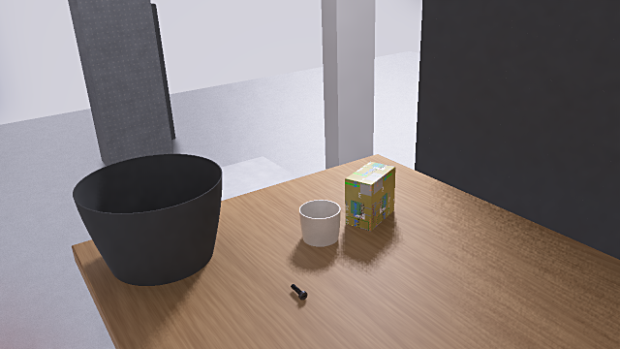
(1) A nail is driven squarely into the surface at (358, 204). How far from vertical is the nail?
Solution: 90 deg
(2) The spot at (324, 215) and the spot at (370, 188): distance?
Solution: 8.6 cm
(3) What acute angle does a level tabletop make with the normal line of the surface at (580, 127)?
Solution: 0 deg
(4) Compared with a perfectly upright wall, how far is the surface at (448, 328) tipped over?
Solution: 90 deg
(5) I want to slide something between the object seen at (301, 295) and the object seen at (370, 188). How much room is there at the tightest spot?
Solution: 17.8 cm
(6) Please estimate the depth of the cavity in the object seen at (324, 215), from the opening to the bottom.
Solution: 4.1 cm
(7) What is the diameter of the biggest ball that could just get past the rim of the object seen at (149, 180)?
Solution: 19.0 cm
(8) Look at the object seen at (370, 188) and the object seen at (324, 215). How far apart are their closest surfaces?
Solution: 2.4 cm
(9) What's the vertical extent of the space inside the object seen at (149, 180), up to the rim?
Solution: 11.6 cm
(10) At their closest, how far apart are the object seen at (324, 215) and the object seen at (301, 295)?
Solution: 10.3 cm
